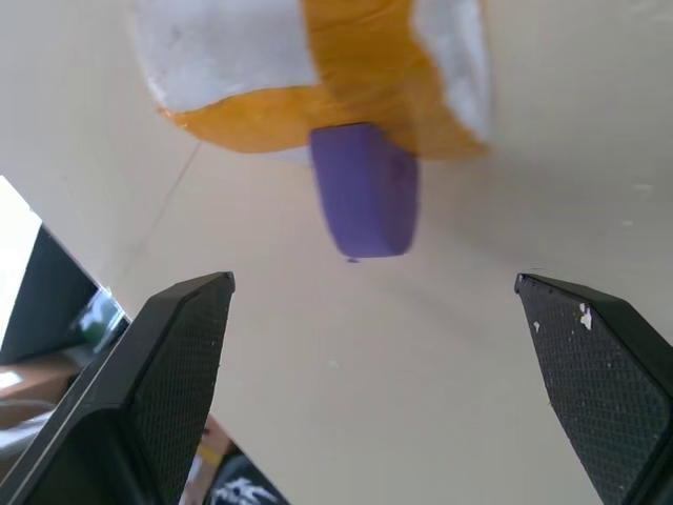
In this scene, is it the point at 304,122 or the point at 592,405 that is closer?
the point at 592,405

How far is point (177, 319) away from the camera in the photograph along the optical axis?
0.071 metres

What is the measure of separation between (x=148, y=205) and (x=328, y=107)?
284mm

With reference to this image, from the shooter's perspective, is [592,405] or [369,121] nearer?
[592,405]

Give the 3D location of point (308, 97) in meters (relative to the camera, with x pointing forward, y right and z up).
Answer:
(0.118, -0.008, 0.044)

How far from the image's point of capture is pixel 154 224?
1.176ft

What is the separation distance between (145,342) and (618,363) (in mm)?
76

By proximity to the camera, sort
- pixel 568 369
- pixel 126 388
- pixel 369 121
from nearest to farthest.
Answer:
pixel 126 388 → pixel 568 369 → pixel 369 121

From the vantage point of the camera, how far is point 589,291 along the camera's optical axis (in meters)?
0.083

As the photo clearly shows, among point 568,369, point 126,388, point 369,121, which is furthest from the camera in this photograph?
point 369,121

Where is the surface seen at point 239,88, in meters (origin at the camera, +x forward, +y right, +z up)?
(0.120, -0.028, 0.047)

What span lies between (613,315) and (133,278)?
0.387 metres

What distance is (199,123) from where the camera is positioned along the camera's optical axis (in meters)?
0.136

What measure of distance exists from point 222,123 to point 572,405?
0.122m

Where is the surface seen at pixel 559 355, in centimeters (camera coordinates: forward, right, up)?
(8.4, 4.5, -2.1)

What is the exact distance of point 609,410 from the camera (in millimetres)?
69

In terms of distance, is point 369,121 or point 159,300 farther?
point 369,121

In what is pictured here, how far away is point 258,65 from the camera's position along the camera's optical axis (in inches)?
4.43

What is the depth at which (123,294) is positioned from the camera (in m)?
0.386

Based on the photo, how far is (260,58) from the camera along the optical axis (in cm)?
11.0

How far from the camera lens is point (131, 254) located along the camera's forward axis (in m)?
0.378

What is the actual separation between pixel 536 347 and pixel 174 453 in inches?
3.07
